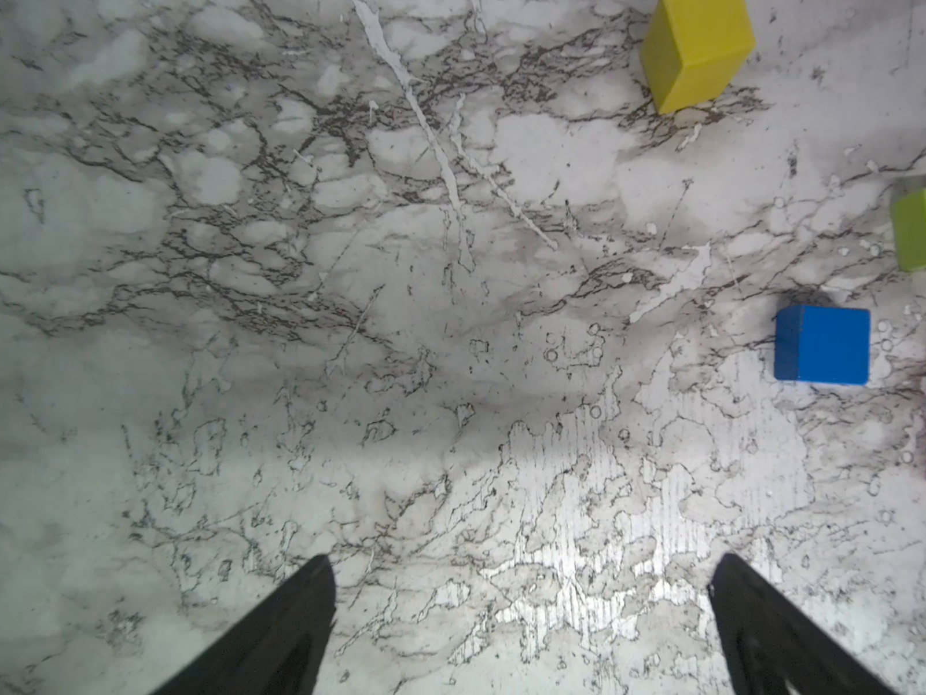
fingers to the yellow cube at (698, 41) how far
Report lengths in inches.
About 7.4 inches
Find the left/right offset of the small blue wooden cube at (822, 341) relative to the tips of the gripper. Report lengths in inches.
Right: 5.0 inches
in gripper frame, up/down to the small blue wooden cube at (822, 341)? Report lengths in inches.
Up: 0.8 inches
